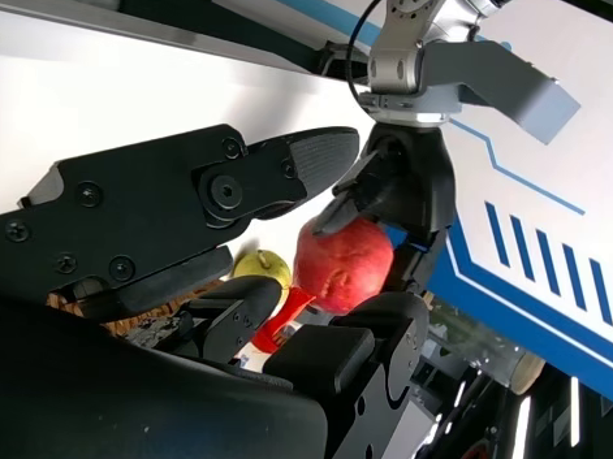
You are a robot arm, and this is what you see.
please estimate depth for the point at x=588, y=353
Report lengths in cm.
94.4 cm from the camera.
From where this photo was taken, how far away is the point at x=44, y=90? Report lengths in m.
I'd estimate 0.239 m.
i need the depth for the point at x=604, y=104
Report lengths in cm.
The depth is 79.2 cm.
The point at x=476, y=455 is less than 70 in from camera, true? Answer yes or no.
No
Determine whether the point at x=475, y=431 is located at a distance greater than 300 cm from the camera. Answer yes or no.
Yes
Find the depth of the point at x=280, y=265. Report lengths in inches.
Around 21.8 in.
